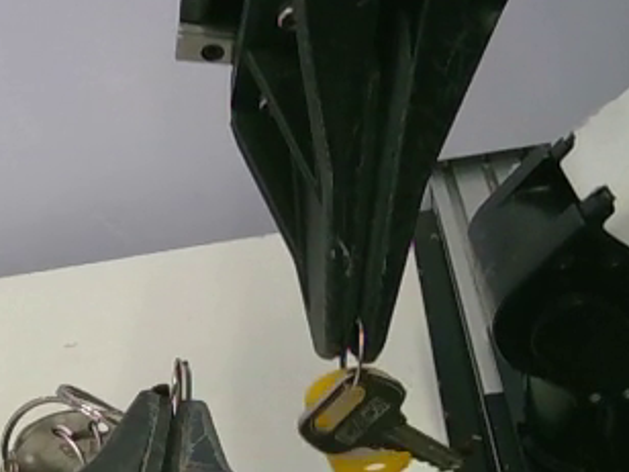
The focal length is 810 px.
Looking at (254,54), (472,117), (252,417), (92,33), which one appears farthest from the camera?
(472,117)

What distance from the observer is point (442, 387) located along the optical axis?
1.551ft

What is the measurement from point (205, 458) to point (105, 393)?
1.419 ft

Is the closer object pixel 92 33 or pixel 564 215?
pixel 564 215

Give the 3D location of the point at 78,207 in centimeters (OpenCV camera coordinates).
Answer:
(-20.6, -2.5, 68.7)

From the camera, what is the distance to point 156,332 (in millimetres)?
559

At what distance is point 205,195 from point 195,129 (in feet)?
0.194

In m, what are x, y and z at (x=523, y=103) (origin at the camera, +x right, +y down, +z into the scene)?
(0.155, -0.098, 0.646)

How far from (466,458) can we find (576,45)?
336 mm

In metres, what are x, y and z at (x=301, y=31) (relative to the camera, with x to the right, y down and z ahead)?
(-0.003, -0.042, 0.171)

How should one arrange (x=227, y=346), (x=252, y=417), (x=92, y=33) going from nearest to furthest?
(x=252, y=417)
(x=227, y=346)
(x=92, y=33)

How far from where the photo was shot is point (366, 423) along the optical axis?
7.36 inches

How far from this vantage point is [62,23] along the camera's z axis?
0.605m

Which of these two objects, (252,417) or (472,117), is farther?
(472,117)

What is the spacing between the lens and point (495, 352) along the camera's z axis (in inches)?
18.97

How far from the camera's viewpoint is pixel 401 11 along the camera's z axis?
0.579 feet

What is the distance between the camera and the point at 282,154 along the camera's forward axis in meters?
0.214

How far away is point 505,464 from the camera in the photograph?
0.416 meters

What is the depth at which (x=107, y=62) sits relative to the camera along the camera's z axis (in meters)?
0.621

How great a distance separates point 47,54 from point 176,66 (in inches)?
3.97

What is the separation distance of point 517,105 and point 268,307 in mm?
250

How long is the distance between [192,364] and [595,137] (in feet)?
0.963
